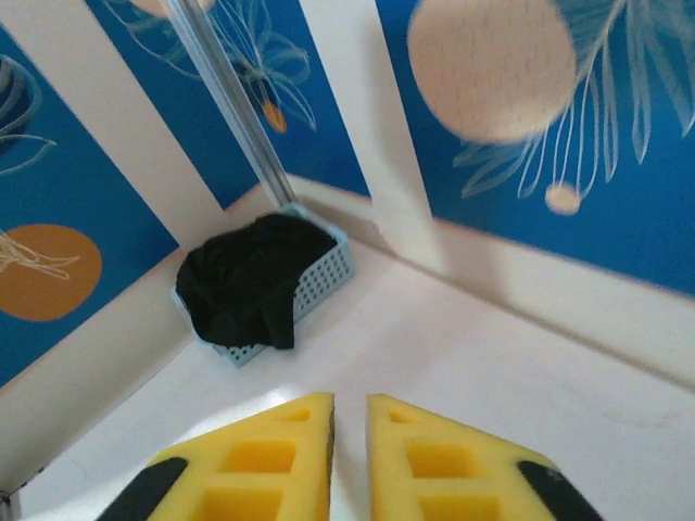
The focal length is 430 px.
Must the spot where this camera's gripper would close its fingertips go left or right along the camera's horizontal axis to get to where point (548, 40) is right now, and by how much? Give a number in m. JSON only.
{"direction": "right", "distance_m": 0.162}

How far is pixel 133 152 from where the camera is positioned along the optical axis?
0.697 m

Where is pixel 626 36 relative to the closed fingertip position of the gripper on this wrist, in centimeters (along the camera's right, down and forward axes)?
(19.8, -19.3, 20.7)

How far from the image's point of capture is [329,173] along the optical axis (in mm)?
741

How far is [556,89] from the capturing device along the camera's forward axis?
36.1 cm

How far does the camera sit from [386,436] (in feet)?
0.236

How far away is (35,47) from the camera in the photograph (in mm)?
575

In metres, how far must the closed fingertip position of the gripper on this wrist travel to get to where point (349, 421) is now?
0.515

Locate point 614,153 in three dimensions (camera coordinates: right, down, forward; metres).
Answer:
(0.231, -0.092, 0.363)

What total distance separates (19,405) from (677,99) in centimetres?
94.3

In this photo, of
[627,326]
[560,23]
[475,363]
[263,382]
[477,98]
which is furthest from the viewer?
[263,382]

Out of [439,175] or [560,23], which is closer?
[560,23]

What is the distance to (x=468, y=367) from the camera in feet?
1.878

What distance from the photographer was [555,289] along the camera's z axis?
529 millimetres

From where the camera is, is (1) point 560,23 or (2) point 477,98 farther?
(2) point 477,98

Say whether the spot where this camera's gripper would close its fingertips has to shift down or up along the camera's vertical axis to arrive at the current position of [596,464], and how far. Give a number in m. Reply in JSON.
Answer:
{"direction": "down", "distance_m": 0.181}

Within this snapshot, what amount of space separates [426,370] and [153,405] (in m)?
0.461

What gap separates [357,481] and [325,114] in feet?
1.640

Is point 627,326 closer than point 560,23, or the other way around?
point 560,23

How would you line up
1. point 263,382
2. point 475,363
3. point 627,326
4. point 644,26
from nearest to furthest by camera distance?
point 644,26 < point 627,326 < point 475,363 < point 263,382

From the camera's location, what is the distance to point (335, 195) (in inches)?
30.90

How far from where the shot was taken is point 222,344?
64.9 cm

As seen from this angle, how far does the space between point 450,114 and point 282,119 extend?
0.357 m

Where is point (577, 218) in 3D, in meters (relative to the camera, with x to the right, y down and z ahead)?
(0.238, -0.043, 0.435)

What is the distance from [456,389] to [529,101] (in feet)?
1.172

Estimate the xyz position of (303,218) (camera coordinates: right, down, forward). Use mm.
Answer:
(-81, -81, 827)

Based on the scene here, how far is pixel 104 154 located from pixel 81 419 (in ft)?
1.586
